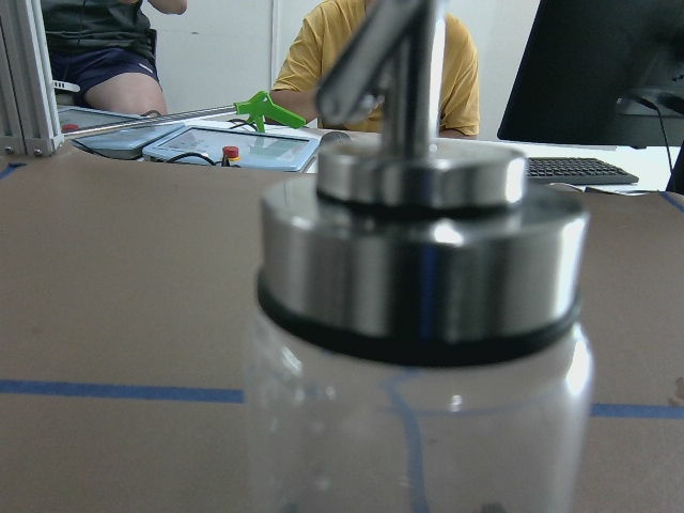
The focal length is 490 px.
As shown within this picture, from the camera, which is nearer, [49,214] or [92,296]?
[92,296]

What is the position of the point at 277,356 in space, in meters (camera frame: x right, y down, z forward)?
(-0.039, 0.060, 0.293)

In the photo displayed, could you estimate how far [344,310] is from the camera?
11.69 inches

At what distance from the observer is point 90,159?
1.973 ft

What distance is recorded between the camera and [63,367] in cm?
28.3

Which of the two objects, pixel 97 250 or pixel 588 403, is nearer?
pixel 588 403

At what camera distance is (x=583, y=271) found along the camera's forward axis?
1.476 feet

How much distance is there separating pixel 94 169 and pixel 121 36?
1142 mm

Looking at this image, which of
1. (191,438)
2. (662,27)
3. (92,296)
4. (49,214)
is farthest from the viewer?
(662,27)

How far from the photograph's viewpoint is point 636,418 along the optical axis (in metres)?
0.29

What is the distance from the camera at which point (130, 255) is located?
1.327ft

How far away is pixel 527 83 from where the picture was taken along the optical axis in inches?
27.06

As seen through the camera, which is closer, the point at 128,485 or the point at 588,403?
the point at 128,485

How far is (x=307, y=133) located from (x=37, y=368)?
2.973ft

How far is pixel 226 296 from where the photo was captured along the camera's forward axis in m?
0.36

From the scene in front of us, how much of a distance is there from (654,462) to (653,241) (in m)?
0.34

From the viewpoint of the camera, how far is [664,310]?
40.0cm

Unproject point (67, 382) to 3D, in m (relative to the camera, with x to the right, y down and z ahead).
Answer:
(-0.153, 0.071, 0.273)

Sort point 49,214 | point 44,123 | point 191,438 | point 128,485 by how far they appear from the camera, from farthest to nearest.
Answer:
point 44,123 → point 49,214 → point 191,438 → point 128,485

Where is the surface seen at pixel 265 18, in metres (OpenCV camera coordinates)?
(-0.351, -1.068, 2.232)

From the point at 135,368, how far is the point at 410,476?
6.58 inches

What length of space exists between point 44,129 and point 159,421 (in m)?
0.46

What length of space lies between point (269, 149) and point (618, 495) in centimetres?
85.1
